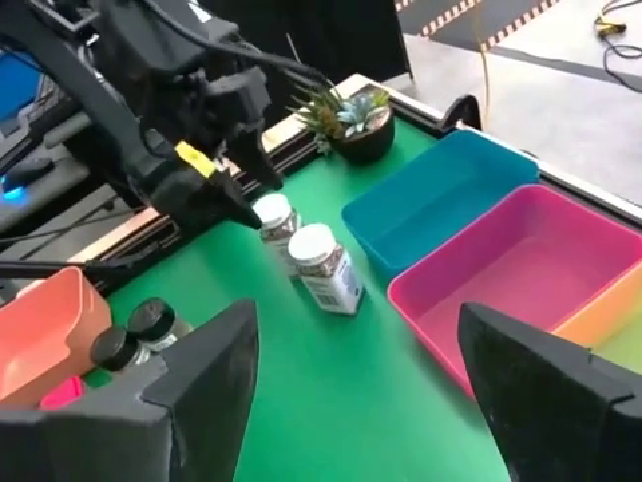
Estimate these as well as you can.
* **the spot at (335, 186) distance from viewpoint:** 65.2 cm
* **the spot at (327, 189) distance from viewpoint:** 65.4 cm
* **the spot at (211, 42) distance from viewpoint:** 33.1 cm
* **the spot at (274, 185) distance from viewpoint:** 49.9 cm
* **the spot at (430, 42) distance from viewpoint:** 279.8 cm
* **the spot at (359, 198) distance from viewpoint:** 50.3 cm
